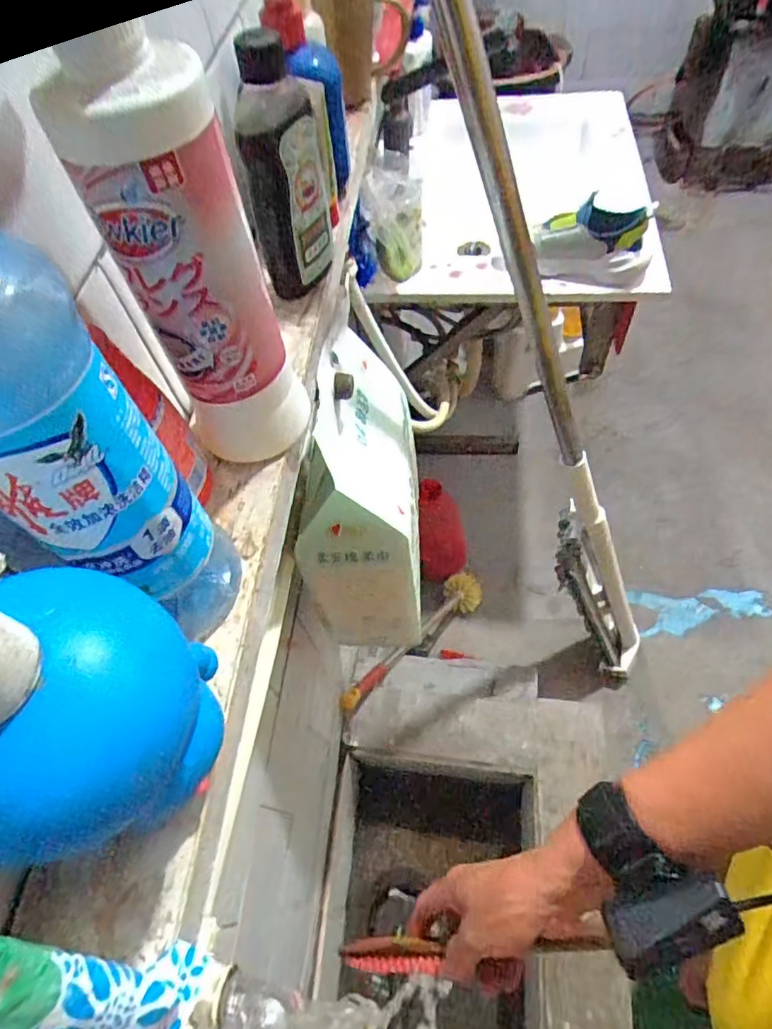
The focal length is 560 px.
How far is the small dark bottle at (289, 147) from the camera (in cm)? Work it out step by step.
Edge pixels: (253, 27), (310, 289)
Actual size ≈ 17.3 cm
Size in pixels = sqrt((310 - 253)^2 + (289 - 27)^2) = 268 px
Depth = focal length * actual size / size in pixels = 560 * 17.3 / 268 = 36.1 cm
